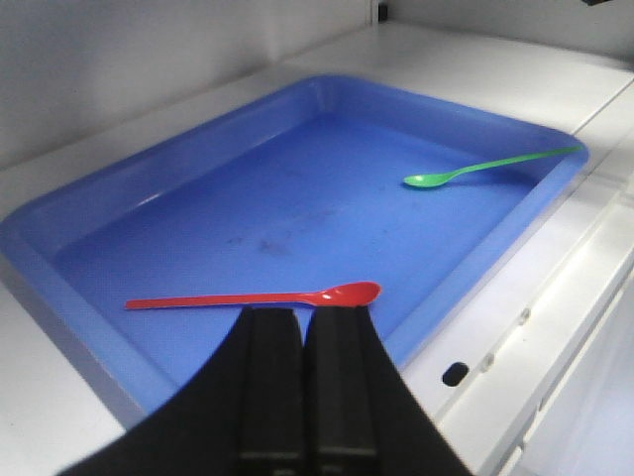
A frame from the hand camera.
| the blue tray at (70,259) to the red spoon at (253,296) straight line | 5 inches |
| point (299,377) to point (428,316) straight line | 6 inches |
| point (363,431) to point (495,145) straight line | 14 inches |
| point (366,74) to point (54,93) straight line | 13 inches |
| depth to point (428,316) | 9 inches |
